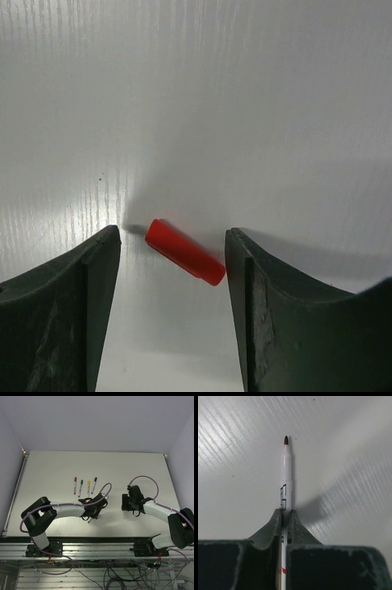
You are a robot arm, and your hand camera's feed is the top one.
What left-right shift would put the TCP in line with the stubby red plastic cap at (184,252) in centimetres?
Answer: right by 0.3 centimetres
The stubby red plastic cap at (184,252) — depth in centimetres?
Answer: 14.9 centimetres
